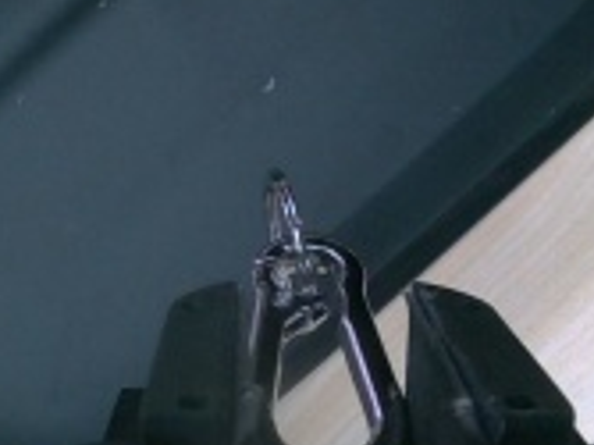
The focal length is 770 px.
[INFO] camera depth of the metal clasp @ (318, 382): 20.6 centimeters
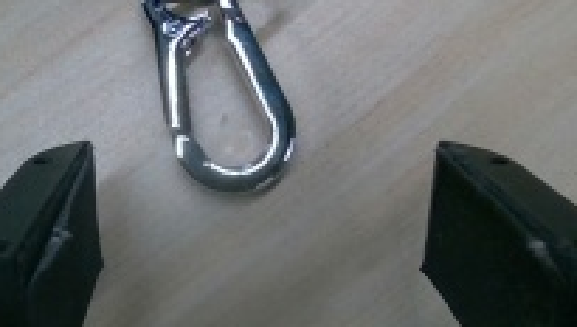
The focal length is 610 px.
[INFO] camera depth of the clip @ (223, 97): 12.2 centimeters
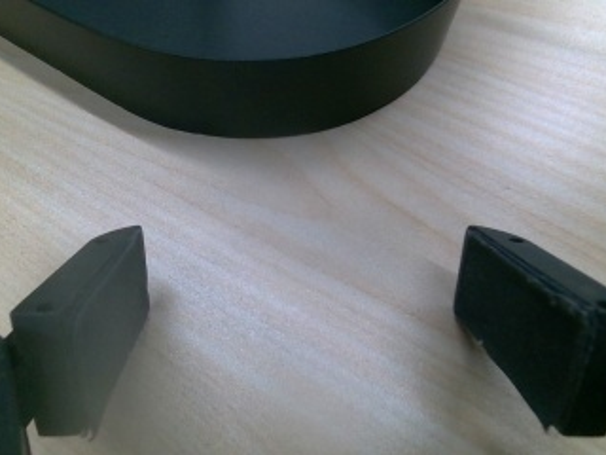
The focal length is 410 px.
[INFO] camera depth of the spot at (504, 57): 15.5 centimeters
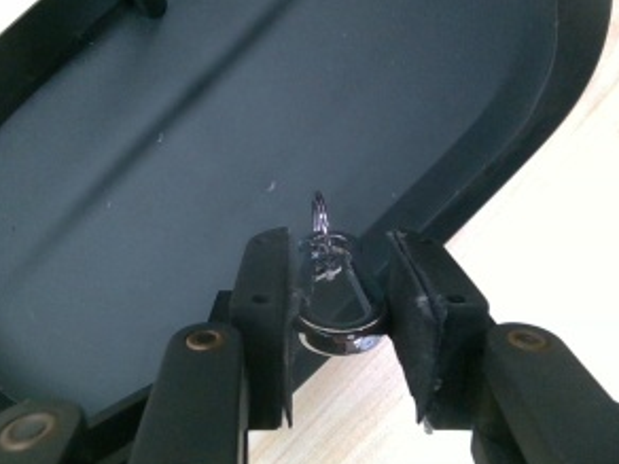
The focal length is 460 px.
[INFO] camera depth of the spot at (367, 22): 19.3 centimeters
